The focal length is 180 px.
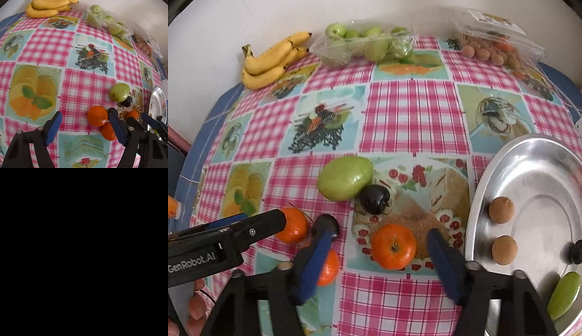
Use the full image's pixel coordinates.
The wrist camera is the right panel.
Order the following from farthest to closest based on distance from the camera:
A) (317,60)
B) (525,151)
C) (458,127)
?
(317,60) > (458,127) > (525,151)

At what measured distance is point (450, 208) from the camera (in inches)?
6.00

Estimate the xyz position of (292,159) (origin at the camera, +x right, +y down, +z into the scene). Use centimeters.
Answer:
(-11.0, -1.3, 21.6)

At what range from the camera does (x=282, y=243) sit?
6.59 inches

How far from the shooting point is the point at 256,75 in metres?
0.33

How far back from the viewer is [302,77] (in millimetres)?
312

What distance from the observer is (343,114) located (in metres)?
0.23

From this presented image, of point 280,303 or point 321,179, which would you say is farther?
point 321,179

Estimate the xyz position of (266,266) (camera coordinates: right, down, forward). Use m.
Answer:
(-0.132, 0.115, 0.157)

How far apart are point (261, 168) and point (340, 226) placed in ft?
0.52

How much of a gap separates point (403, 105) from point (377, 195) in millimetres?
129

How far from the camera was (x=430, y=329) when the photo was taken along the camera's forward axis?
103 millimetres

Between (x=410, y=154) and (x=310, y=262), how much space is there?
0.14 metres

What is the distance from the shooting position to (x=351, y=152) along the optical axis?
20.0 centimetres

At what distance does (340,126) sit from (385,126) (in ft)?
0.19

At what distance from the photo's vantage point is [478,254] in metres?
0.12

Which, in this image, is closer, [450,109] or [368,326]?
[368,326]

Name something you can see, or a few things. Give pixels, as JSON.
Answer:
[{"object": "small plum", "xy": [578, 251]}, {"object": "green fruit", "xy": [564, 294]}, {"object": "dish", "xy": [550, 188]}]
